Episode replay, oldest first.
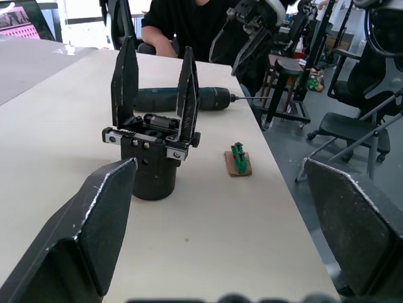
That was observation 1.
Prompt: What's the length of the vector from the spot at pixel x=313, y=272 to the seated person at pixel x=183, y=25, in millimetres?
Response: 994

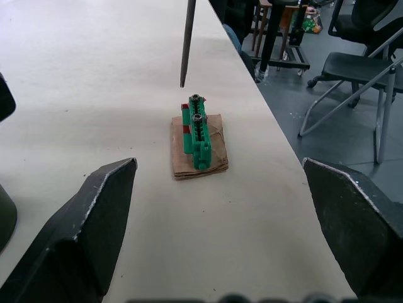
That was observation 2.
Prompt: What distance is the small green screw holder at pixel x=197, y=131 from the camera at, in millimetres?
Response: 128

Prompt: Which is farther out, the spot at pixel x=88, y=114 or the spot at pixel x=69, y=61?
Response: spot at pixel x=69, y=61

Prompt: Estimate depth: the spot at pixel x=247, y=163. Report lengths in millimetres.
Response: 131

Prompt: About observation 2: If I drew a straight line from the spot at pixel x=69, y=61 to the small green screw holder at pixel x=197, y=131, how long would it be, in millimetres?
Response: 170

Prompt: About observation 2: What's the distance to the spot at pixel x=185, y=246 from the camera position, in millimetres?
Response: 95

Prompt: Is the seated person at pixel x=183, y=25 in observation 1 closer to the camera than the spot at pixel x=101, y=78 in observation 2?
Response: nope

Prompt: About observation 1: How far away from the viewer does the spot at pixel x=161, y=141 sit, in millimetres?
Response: 209

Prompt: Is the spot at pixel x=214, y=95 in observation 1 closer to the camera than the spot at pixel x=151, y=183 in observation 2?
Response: nope

